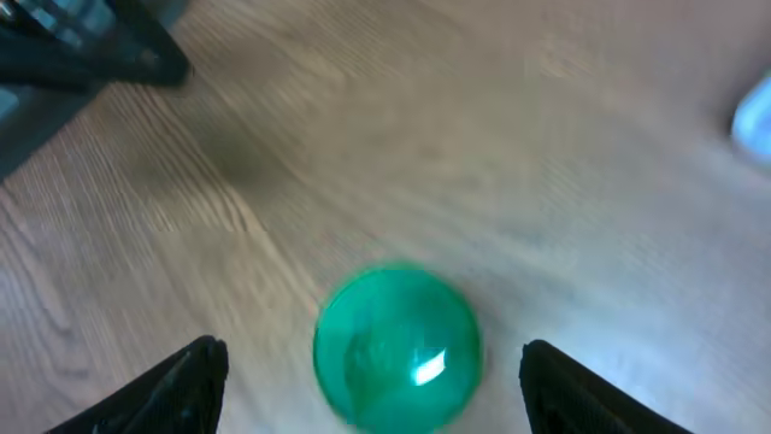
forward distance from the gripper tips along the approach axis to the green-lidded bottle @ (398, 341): 39 mm
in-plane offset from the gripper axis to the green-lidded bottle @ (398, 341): right by 6 mm, down by 30 mm
